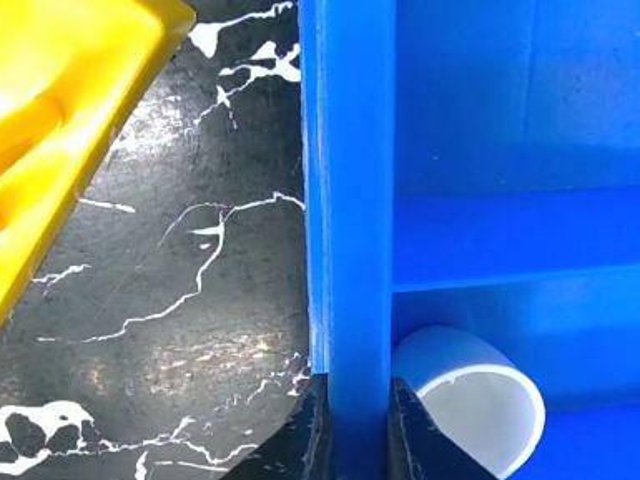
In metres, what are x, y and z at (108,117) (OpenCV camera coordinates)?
(-0.050, -0.029, 0.163)

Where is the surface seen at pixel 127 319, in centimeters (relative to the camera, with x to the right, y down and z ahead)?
(-5.7, 2.4, 19.8)

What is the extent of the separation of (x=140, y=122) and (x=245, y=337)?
7.1 cm

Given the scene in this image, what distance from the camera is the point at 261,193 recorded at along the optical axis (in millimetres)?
188

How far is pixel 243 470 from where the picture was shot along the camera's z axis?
0.088m

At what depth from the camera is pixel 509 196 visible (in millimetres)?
185

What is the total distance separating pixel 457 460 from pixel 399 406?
2.7 cm

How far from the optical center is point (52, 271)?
0.190 m

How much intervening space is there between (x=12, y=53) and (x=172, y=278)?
7.1 cm

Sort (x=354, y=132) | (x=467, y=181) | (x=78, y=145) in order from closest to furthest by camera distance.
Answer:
(x=354, y=132), (x=78, y=145), (x=467, y=181)

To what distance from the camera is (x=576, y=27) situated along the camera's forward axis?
174 millimetres

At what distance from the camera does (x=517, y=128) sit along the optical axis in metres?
0.182

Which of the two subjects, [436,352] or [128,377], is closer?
[436,352]

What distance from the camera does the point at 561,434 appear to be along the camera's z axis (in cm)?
20.9

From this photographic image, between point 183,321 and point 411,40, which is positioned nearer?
point 411,40

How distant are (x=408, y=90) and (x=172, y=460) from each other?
142mm

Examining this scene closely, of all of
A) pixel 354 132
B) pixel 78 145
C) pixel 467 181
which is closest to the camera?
pixel 354 132

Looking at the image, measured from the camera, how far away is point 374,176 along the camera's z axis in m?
0.098

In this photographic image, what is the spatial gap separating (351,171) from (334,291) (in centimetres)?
2.0

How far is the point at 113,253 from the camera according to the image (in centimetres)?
19.0

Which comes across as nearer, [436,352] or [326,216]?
[326,216]

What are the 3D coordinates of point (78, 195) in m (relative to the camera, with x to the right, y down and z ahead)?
(-0.064, -0.012, 0.181)
